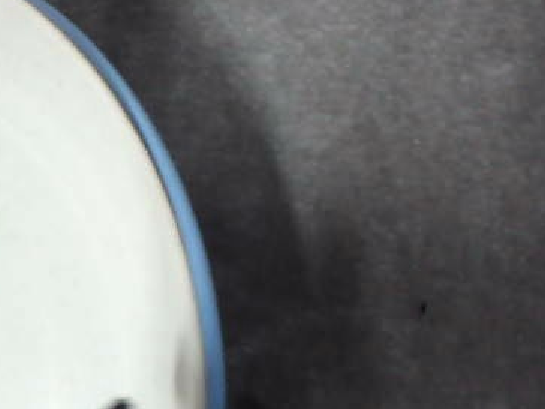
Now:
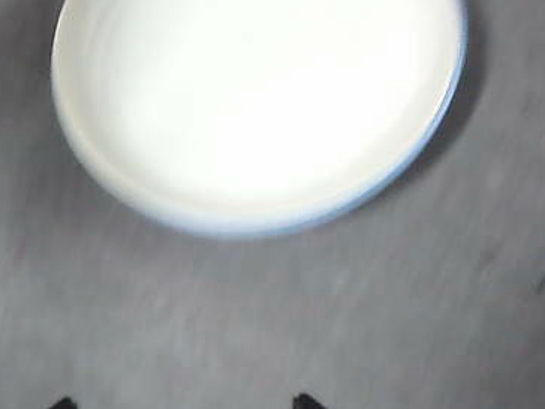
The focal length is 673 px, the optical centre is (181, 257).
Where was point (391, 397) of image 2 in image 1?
out of view
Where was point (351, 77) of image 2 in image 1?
[38, 381]
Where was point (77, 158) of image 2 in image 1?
out of view
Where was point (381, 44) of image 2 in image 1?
[65, 291]
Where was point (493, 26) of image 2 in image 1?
[277, 158]
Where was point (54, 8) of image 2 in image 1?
out of view
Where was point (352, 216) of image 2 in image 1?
out of view
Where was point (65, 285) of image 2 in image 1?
out of view
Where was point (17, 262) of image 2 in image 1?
out of view
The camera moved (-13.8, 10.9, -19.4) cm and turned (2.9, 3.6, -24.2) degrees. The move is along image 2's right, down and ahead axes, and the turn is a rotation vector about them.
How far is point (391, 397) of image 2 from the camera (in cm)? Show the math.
Same point in image 1: out of view, so can't triangulate
Depth by eye ≈ 30.1 cm
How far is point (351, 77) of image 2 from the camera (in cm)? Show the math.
Same point in image 1: (38, 381)
Lens distortion: small
With the camera's turn undone = (38, 381) rotated by (-2.9, -3.6, 24.2) degrees = (-54, 337)
Parallax in x = -54 - 351 = -405 px
Pixels from centre = -54 - 181 = -235 px
Depth = (focal length * move right - pixels from centre * move ahead) / parallax = (673 * (-13.8) - (-235) * (-19.4)) / (-405) = (-9287.4 - 4559) / (-405) = -13846.4 / (-405) = 34.2 cm
